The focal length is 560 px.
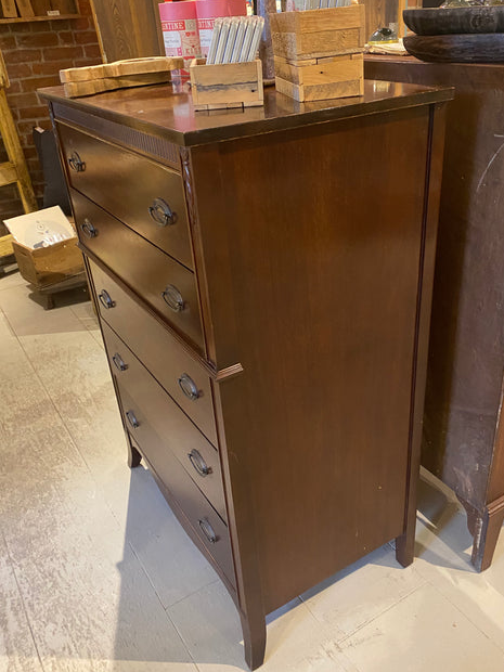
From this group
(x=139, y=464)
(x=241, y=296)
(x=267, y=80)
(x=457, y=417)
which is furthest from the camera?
(x=139, y=464)

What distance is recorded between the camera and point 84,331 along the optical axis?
2.73m

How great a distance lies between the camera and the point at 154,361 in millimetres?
1230

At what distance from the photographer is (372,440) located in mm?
1191

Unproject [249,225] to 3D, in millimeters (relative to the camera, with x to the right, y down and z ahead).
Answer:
(-3, -163, 830)

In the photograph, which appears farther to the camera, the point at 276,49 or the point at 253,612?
the point at 253,612

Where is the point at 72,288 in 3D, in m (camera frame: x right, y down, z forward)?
(-1.01, -0.26, 3.15)

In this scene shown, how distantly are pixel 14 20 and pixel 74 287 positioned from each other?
1.65 m

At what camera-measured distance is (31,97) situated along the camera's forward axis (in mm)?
3574

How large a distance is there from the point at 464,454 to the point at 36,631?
1108 mm

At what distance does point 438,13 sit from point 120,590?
1.48 meters

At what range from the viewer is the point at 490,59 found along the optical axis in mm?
976

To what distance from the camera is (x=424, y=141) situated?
935 millimetres

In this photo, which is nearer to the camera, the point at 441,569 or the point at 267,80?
the point at 267,80

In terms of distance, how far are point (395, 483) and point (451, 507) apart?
40 cm

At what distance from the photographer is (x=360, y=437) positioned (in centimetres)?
117

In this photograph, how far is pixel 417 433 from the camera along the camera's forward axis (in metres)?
1.26

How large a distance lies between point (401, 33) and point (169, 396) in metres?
3.80

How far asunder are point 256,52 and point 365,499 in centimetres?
93

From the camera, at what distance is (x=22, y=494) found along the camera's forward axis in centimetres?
178

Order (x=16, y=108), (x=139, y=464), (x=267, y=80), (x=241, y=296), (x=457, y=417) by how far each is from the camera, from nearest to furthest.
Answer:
1. (x=241, y=296)
2. (x=267, y=80)
3. (x=457, y=417)
4. (x=139, y=464)
5. (x=16, y=108)

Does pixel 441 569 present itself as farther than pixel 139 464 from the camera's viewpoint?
No

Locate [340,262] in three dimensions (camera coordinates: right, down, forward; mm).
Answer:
(152, -125, 955)
